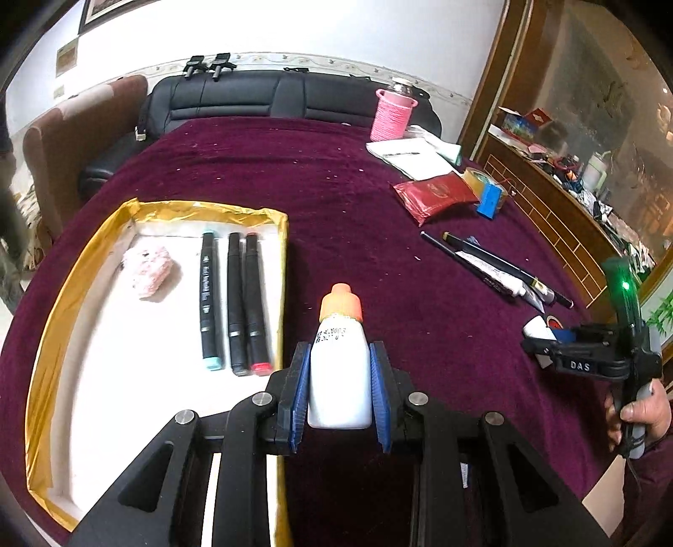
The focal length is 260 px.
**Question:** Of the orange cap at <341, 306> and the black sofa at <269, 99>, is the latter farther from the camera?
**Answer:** yes

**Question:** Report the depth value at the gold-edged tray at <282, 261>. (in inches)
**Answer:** I'd estimate 7.7 inches.

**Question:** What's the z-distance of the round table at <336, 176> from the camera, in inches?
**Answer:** Roughly 15.5 inches.

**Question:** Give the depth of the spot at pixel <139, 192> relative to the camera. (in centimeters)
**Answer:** It's roughly 27.8 centimeters from the lens.

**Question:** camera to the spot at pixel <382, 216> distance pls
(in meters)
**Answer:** Estimated at 0.341 meters.

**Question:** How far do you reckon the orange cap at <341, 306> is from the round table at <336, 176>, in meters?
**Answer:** Just about 0.330 meters.

